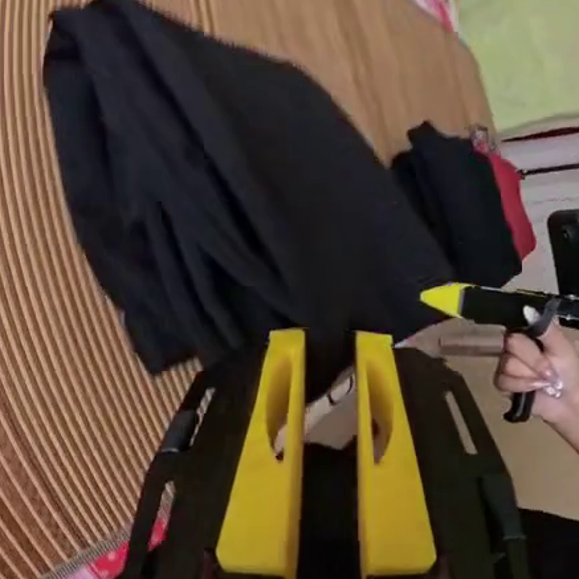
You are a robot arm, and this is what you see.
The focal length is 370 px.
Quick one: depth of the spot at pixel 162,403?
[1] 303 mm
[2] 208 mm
[1] 303 mm
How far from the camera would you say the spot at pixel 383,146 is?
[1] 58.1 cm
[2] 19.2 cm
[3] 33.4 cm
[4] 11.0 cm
[1] 58.1 cm
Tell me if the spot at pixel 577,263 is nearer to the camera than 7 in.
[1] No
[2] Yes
[1] No
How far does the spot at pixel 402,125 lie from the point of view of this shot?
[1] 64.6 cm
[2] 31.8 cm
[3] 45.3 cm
[1] 64.6 cm
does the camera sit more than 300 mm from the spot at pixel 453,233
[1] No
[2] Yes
[2] Yes
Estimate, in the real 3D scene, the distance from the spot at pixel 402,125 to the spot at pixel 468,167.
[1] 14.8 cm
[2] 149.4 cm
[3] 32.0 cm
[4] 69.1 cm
[1] 14.8 cm
